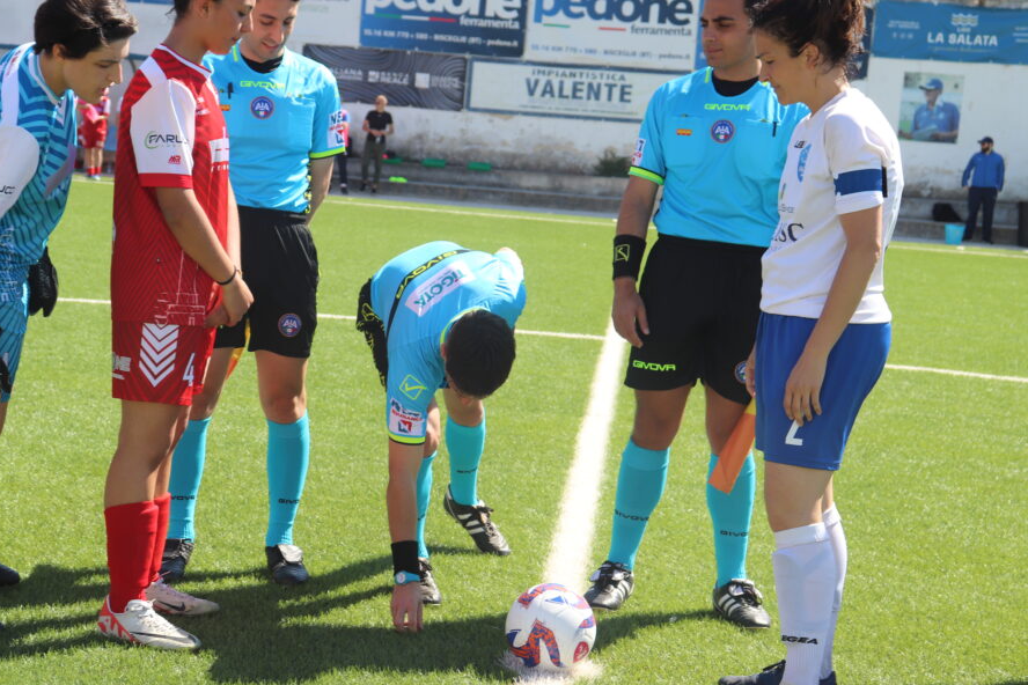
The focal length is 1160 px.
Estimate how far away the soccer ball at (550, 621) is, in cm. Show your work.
Endpoints: (504, 626), (596, 626)
Actual span ~ 29.7 cm
Apparent span = 596 - 504 = 92 px
Depth = focal length * actual span / apparent span = 1160 * 29.7 / 92 = 374.5 cm
